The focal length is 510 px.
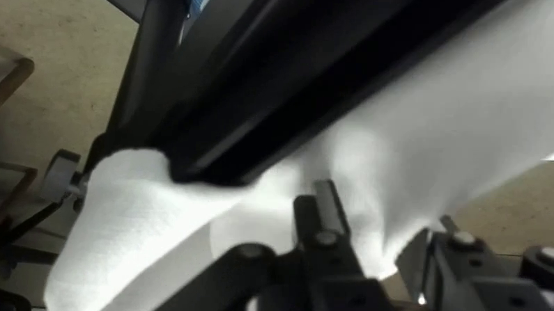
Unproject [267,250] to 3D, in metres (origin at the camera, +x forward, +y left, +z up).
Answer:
(0.120, 0.002, -0.022)

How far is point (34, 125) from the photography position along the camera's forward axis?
160.8 centimetres

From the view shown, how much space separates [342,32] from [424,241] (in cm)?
6.1

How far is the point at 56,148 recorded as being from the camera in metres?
1.691

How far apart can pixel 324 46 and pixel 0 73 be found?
1554 millimetres

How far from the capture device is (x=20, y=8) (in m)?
1.280

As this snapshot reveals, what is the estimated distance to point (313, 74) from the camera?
0.127 metres

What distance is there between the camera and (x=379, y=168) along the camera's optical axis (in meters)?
0.156

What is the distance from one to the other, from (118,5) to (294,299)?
32.3cm

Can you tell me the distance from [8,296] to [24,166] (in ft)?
1.431

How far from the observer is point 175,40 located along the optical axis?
12.42 inches

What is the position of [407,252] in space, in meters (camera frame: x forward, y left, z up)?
(0.152, -0.038, -0.029)

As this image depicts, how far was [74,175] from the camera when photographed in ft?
0.833

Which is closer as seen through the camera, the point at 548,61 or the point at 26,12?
the point at 548,61

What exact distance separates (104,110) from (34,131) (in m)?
0.269

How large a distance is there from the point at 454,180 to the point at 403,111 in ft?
0.083

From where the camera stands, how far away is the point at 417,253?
144mm

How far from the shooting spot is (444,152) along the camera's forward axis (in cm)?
15.3

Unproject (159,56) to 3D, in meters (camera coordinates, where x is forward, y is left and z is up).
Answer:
(0.298, 0.069, 0.058)

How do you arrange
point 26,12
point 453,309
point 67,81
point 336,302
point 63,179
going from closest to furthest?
point 336,302 < point 453,309 < point 63,179 < point 26,12 < point 67,81

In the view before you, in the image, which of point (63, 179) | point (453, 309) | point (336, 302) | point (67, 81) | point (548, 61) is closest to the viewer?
point (336, 302)

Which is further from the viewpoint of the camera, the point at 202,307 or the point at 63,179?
the point at 63,179

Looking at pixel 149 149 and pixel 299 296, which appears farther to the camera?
pixel 149 149
